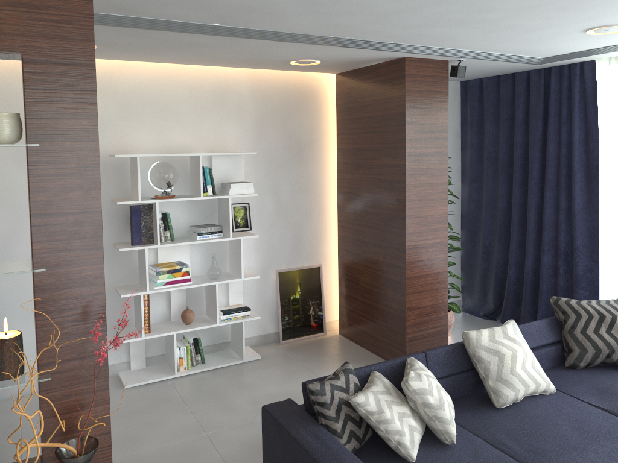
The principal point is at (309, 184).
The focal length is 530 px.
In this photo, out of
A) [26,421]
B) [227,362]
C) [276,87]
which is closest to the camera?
[26,421]

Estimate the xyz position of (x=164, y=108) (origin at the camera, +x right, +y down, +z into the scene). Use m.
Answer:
(-1.21, -0.63, 4.46)

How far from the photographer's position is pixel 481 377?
3194 millimetres

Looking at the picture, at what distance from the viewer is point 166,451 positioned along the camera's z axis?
129 inches

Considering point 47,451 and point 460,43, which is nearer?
point 47,451

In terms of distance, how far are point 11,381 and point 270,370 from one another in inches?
128

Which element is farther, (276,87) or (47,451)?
(276,87)

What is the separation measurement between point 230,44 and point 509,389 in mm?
2781

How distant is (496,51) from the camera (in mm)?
4026

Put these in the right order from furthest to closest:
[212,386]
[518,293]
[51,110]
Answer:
[518,293]
[212,386]
[51,110]

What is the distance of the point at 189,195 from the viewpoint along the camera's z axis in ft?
14.8

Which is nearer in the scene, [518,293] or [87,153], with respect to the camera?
[87,153]

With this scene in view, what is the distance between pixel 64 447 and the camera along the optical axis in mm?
1322

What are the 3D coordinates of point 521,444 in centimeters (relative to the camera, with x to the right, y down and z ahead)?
(109, 134, 274)

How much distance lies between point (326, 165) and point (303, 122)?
489mm

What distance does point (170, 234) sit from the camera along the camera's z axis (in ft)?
14.2

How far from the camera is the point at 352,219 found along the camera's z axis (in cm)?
496

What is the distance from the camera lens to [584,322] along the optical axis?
3.68 metres

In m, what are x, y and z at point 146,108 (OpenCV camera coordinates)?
(-1.34, -0.62, 4.40)

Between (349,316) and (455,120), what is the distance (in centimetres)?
245

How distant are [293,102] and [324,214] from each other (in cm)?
114

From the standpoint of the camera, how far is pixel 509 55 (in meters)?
4.16

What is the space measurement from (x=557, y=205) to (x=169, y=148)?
353 centimetres
